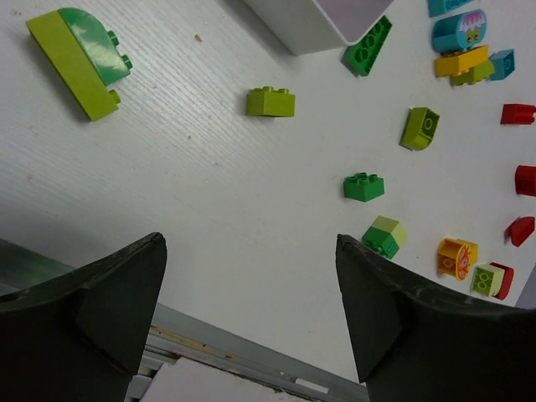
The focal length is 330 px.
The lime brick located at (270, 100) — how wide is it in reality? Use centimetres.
2.5 centimetres.
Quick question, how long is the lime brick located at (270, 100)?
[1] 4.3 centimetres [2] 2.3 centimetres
1
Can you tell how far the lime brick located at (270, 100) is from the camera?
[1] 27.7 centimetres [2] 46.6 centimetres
1
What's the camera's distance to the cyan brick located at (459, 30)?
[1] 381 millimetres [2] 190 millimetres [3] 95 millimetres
1
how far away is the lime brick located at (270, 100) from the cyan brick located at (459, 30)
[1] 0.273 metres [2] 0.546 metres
1
